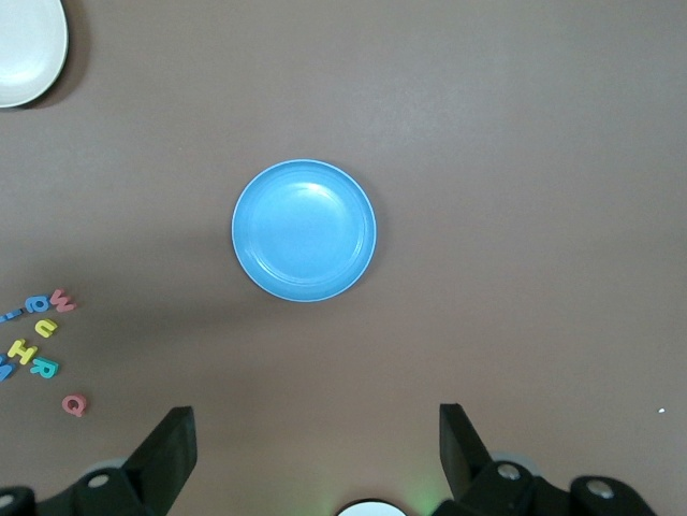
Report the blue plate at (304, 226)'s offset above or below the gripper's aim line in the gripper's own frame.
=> up: 2.3 inches
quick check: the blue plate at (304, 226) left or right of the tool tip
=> left
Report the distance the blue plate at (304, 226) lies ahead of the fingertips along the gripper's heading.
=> roughly 17.1 inches
